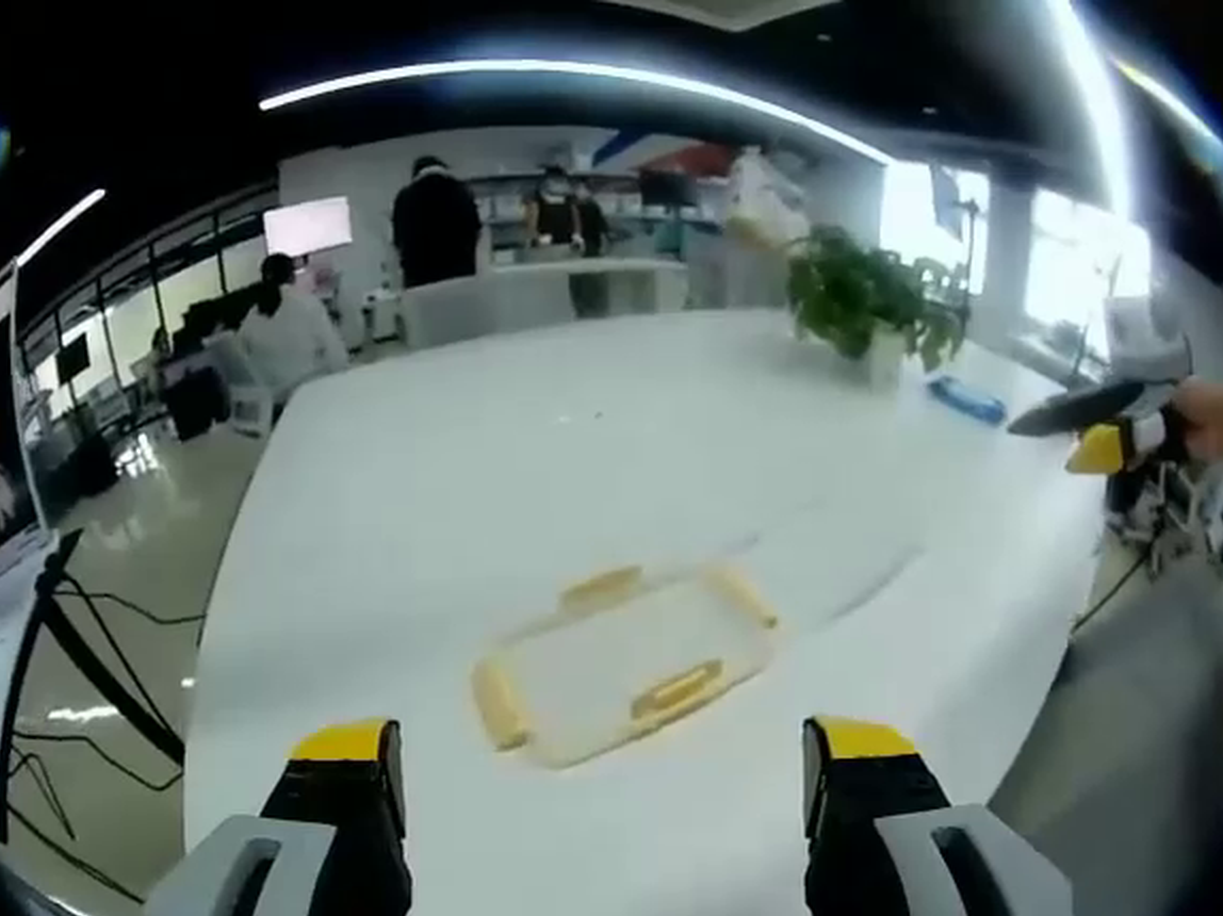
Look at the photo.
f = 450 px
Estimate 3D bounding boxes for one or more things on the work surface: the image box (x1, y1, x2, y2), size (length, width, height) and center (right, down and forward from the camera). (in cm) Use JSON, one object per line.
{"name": "clear plastic container", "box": [473, 565, 778, 767], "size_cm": [20.8, 11.5, 2.9], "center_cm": [1.4, 11.5, 26.7]}

